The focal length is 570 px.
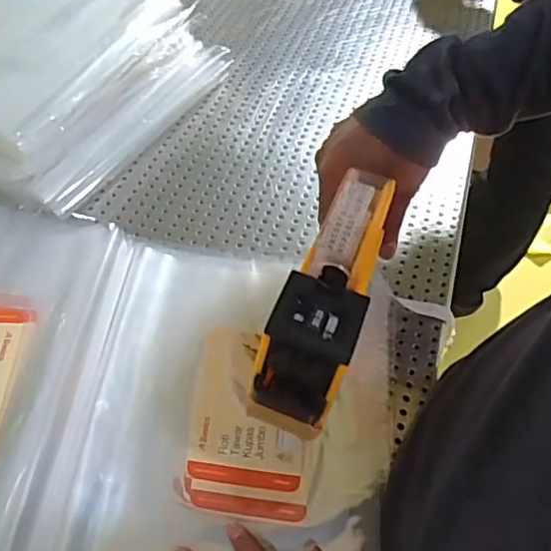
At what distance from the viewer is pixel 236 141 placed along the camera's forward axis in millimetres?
651

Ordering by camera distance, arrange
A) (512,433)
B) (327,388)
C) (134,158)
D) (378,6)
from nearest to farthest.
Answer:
(512,433) → (327,388) → (134,158) → (378,6)

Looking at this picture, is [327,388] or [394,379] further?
[394,379]

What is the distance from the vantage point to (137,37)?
613mm

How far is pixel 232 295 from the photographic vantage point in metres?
0.518

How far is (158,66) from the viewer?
61.9 cm

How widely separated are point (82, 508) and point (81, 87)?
0.386 m

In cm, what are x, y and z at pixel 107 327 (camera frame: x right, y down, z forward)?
(-14.3, 4.5, 47.7)

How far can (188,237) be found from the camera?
0.561 meters

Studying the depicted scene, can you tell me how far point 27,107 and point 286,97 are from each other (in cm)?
32.3

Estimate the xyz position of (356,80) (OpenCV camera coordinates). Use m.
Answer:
(0.104, -0.253, 0.753)

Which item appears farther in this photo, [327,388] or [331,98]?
[331,98]

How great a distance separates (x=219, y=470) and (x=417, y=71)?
324mm

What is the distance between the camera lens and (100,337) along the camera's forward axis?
470mm

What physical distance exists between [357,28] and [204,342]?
576 mm

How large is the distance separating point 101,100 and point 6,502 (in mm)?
379

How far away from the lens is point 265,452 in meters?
0.436

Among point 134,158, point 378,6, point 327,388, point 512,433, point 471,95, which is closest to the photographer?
point 512,433

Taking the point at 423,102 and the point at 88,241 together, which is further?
the point at 88,241

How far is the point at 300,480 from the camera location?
42.7 cm

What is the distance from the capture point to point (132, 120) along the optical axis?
600 millimetres

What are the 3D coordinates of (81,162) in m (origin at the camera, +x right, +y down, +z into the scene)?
(-0.193, -0.113, 0.554)

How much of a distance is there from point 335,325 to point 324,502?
149 millimetres
